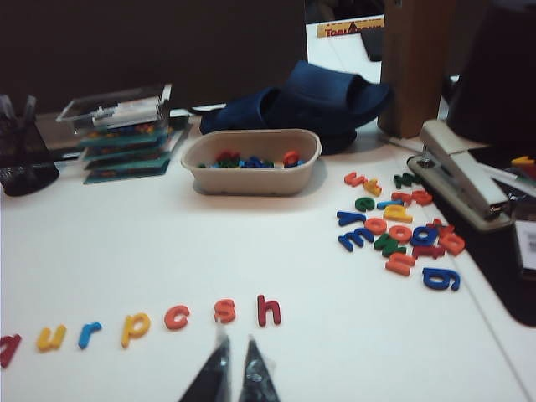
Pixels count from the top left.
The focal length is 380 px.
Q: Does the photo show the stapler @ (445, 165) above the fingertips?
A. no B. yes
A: B
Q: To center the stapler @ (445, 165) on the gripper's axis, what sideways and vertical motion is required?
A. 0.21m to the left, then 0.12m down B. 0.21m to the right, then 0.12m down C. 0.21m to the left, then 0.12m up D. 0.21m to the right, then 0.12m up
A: B
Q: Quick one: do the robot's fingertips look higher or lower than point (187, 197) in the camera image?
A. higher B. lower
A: B
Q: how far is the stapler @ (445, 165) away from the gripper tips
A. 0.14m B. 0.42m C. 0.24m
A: B
